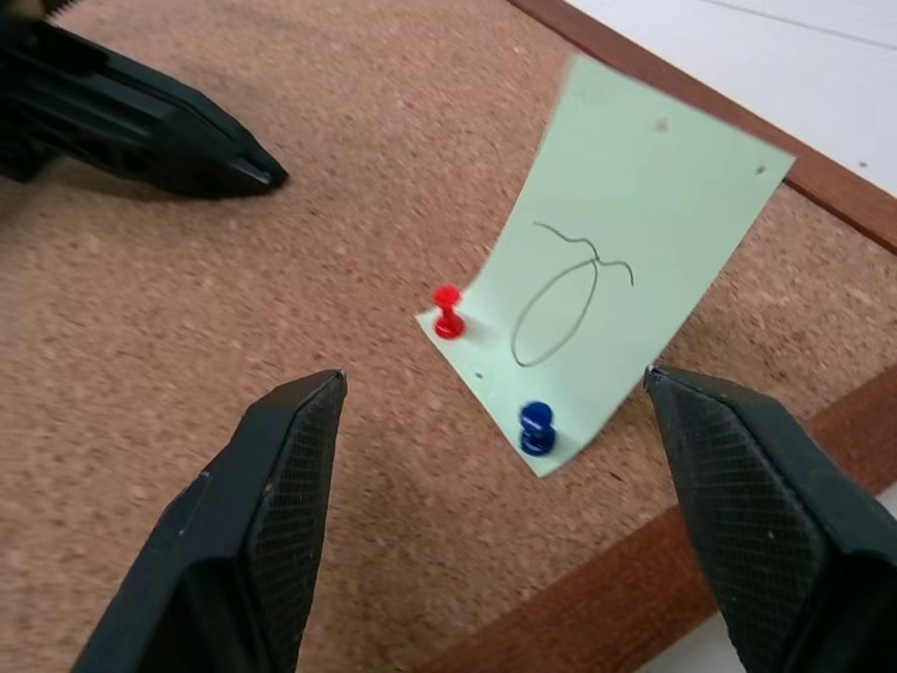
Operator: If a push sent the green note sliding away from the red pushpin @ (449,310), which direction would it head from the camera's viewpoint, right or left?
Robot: right
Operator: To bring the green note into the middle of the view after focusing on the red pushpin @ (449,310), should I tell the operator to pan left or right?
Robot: right
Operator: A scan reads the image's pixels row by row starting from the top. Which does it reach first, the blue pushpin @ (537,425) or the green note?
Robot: the green note
